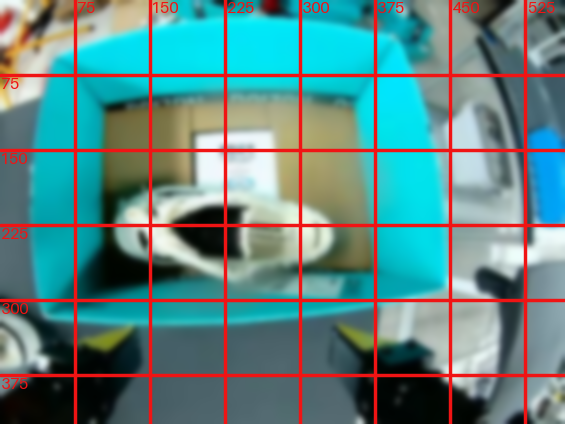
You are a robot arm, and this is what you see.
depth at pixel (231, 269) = 23.3cm
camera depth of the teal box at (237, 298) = 22.9cm
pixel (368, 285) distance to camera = 25.7cm
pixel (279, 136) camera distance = 36.0cm
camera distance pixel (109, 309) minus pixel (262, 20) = -2.9cm
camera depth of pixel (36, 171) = 16.2cm
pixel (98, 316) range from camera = 16.6cm
